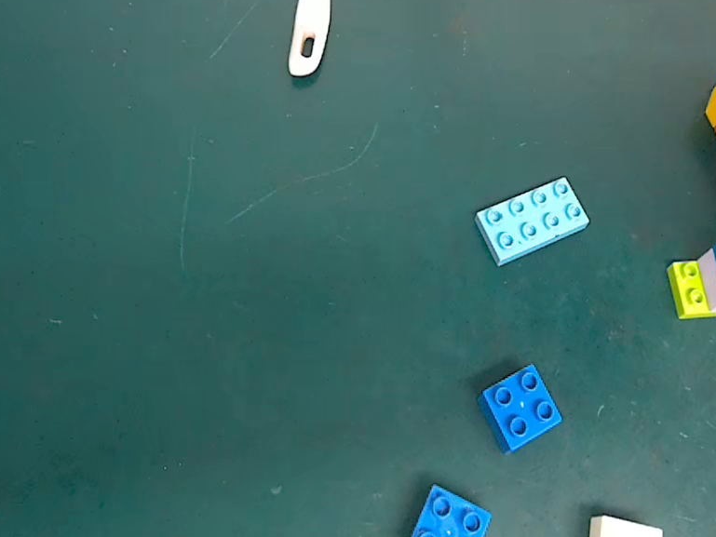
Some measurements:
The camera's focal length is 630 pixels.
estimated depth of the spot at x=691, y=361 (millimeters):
336
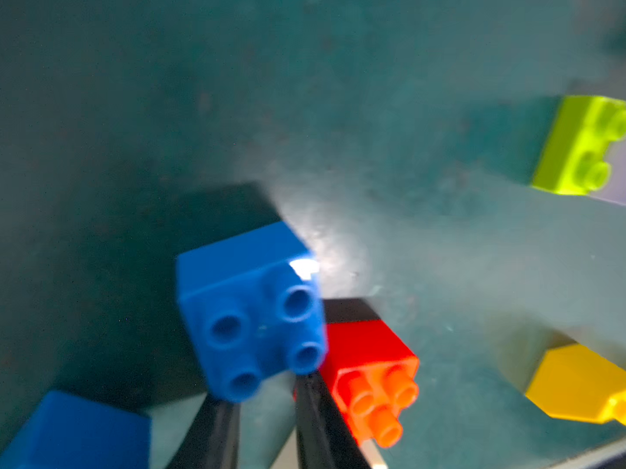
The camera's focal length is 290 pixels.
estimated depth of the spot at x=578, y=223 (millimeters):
137
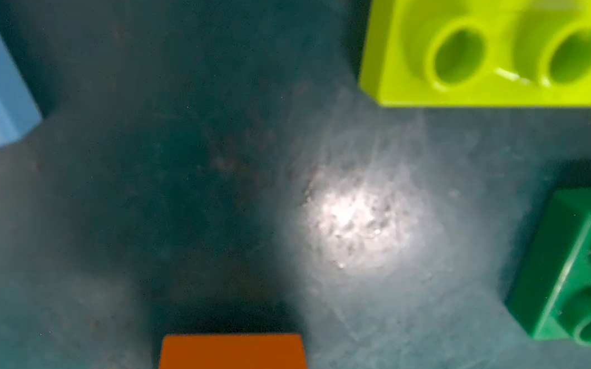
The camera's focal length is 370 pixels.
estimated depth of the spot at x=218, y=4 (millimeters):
58
